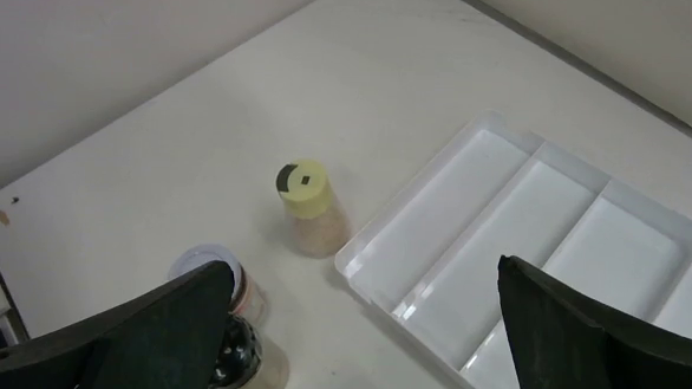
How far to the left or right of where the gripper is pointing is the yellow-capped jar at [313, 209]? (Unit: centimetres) left: 5.5 centimetres
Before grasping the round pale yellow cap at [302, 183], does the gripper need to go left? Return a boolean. true
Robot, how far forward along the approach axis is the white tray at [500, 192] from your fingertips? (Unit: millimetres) 265 millimetres
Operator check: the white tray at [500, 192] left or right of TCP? right
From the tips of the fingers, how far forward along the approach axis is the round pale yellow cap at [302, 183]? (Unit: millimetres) 207 millimetres
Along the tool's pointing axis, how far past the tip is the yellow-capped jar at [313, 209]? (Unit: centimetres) 19.4 centimetres
